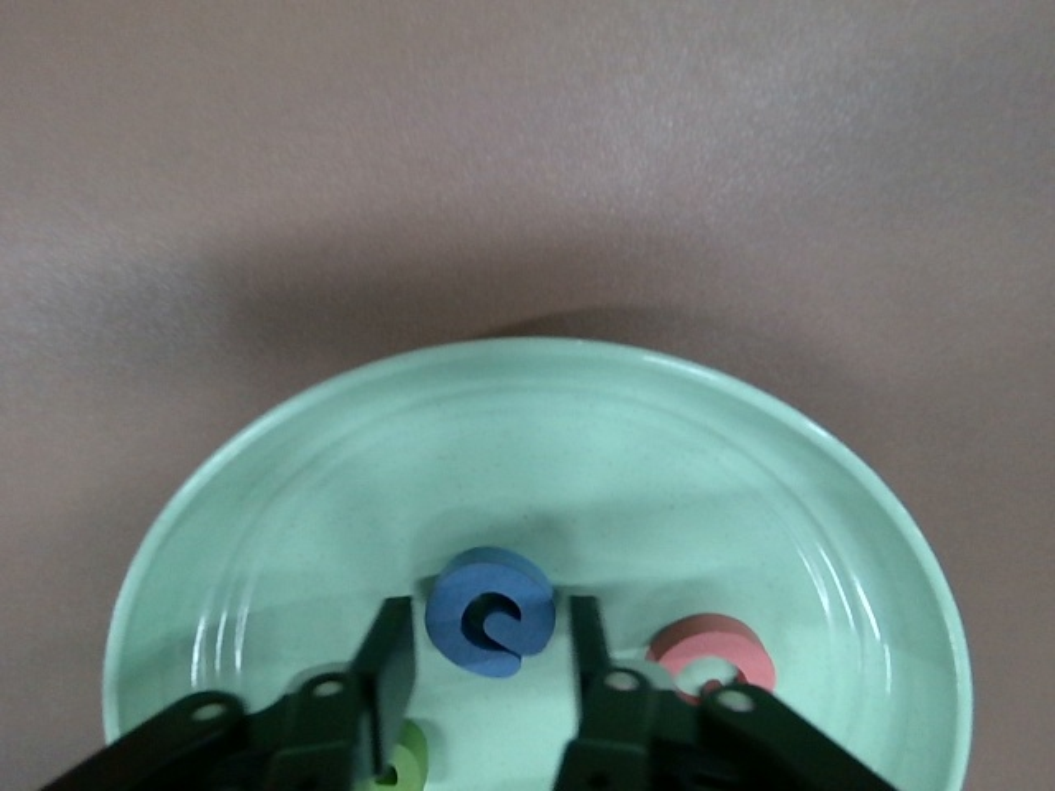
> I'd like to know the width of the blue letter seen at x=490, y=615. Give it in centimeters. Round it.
Around 3 cm across.
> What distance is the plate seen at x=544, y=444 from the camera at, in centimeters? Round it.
Depth: 15 cm.
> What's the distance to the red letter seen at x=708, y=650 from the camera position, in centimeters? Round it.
Depth: 16 cm.
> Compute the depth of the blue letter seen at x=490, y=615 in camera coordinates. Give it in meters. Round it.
0.15 m from the camera.
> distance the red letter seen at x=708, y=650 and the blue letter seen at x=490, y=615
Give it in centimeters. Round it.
5 cm
